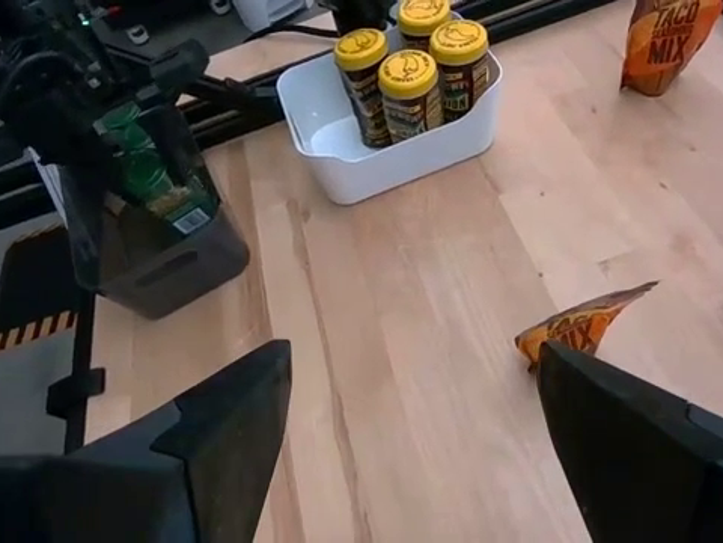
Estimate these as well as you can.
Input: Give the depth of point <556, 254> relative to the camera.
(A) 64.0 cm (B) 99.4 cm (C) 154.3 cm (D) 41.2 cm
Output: D
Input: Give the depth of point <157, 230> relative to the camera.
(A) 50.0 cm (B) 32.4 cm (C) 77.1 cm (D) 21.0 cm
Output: A
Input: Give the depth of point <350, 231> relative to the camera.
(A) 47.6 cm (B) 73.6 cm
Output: A
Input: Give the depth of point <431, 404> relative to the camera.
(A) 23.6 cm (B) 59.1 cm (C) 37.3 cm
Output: C
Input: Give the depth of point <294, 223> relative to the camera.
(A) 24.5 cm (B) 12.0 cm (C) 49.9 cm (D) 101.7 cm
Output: C
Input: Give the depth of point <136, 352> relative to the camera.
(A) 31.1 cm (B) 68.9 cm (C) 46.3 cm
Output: C
